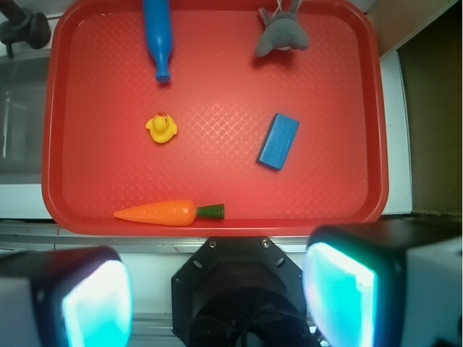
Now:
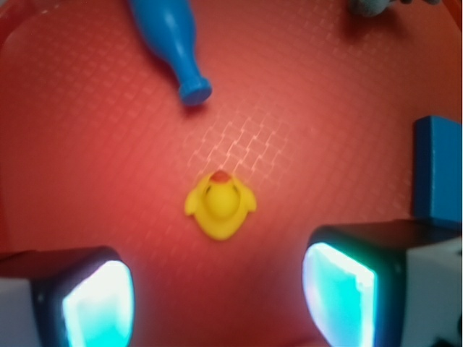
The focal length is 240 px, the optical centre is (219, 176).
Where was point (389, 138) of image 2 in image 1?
[257, 121]
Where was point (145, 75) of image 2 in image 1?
[146, 63]
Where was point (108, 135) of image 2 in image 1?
[121, 87]
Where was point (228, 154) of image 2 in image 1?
[173, 108]
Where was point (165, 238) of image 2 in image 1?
[134, 140]
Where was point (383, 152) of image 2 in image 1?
[250, 128]
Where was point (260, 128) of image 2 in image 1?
[192, 101]
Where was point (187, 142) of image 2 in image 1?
[156, 99]
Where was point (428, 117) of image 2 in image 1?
[277, 113]
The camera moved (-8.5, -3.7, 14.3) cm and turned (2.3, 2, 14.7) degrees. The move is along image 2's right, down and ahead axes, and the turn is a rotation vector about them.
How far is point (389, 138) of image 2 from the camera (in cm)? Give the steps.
Match in image 1: (257, 121)
Lens distortion: too large to triangulate
Depth ≈ 13.9 cm
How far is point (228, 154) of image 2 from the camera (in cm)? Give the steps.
Match in image 1: (173, 108)
Lens distortion: small
Corrected for the turn = (173, 108) rotated by (-2.3, -2, -14.7) degrees = (150, 133)
Disparity in x = 150 - 228 = -78 px
Pixels from centre = 150 - 219 = -69 px
Depth = (focal length · move right - pixels from centre · move ahead) / disparity = (240 · (-8.5) - (-69) · 14.3) / (-78) = (-2040 - (-986.7)) / (-78) = -1053.3 / (-78) = 13.5 cm
